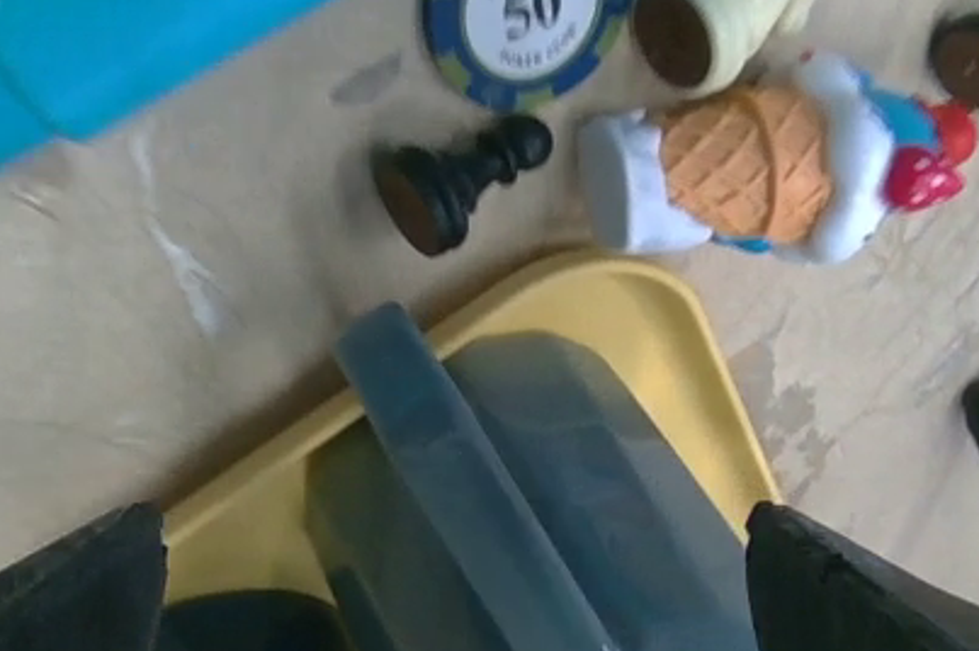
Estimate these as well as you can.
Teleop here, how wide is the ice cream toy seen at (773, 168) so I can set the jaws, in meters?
Close to 0.04m.
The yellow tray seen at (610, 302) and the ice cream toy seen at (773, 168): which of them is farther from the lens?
The yellow tray, I'd say.
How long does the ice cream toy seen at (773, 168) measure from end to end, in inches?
Estimated 3in.
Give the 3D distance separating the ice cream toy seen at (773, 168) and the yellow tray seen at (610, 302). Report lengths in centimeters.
Around 5cm.
